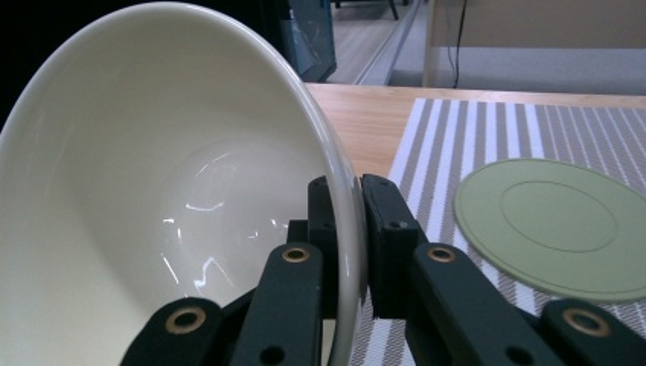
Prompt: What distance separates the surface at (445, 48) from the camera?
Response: 151.5 cm

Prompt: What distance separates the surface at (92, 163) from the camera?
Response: 13.6 cm

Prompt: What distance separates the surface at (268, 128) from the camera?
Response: 14.1 cm

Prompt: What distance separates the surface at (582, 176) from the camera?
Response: 30.9 cm

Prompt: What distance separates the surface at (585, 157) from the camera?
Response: 33.5 cm

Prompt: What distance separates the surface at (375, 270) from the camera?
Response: 7.7 cm

